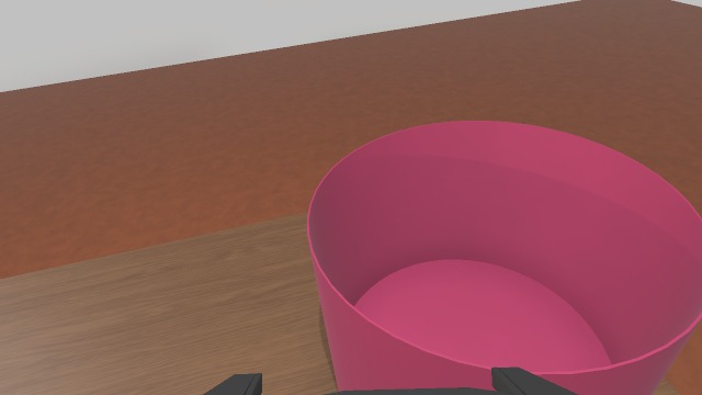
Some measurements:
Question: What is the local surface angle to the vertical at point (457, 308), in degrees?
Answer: About 90°.

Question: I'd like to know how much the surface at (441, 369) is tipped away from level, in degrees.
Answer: About 90°.

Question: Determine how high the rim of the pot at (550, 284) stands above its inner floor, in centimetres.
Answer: About 16.8cm.

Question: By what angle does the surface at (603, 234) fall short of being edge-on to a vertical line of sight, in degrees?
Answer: About 0°.

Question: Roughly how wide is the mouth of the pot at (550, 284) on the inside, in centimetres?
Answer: About 23.7cm.

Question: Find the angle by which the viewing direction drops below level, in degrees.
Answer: About 36°.

